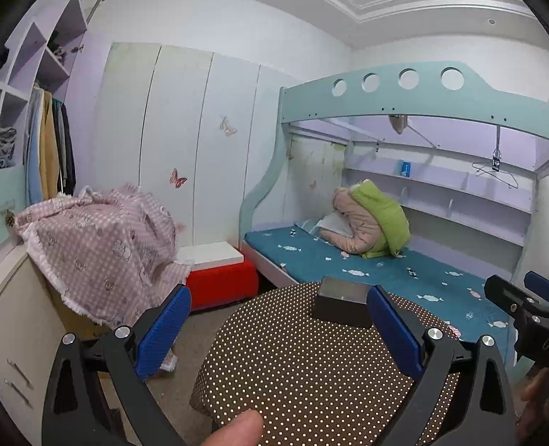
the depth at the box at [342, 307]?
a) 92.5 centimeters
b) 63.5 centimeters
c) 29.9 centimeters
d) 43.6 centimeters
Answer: d)
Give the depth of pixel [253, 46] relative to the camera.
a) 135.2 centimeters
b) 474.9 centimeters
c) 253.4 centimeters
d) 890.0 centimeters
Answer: a)
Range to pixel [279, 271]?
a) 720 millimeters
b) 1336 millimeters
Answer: b)
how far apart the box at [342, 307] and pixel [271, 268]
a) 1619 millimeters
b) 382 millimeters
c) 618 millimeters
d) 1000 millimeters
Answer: d)
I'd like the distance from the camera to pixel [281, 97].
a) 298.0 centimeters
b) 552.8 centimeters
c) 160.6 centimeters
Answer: c)
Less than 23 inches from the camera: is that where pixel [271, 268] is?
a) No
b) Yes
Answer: a)
